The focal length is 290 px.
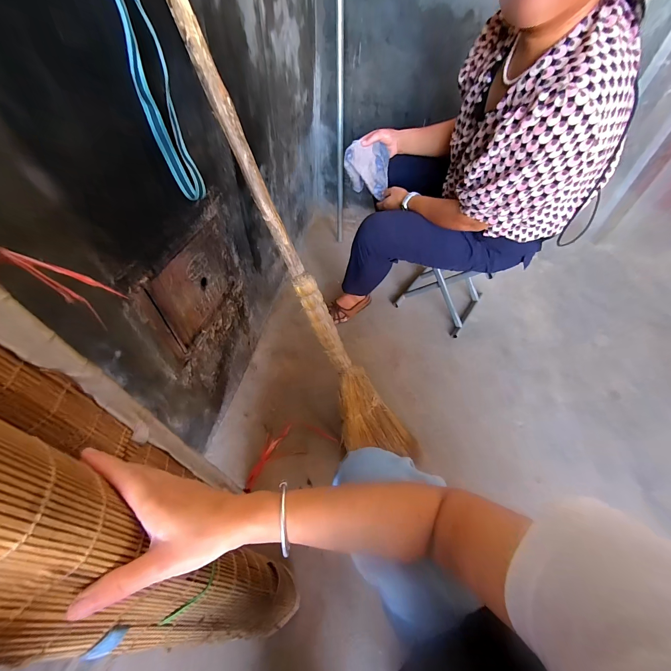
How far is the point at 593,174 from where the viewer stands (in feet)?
1.948

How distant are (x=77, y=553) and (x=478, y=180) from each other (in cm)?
79.6

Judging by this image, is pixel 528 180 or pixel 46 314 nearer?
pixel 46 314

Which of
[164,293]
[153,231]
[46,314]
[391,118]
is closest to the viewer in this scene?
[46,314]

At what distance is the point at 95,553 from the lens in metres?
0.217

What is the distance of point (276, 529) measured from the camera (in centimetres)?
27.1

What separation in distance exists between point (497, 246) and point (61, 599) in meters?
0.958

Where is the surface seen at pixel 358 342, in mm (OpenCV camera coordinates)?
(85, 28, 1103)

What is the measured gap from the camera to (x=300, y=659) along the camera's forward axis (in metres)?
0.586

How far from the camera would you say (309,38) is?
3.397ft

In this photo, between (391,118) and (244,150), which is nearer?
(244,150)

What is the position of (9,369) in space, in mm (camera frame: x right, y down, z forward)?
(-284, 29, 256)

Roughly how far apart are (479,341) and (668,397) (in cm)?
67.7

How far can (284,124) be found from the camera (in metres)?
0.948

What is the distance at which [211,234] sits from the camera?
2.081 feet

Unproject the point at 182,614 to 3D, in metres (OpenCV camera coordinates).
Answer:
(-0.173, 0.317, 0.334)

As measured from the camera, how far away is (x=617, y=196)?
1361 mm

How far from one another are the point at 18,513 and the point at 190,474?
36.4 cm

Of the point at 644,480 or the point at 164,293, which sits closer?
the point at 164,293

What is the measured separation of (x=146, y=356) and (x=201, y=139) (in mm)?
413

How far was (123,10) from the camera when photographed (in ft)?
1.153

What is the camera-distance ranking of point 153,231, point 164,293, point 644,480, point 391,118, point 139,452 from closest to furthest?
point 139,452
point 153,231
point 164,293
point 644,480
point 391,118

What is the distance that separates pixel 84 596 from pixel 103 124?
494mm
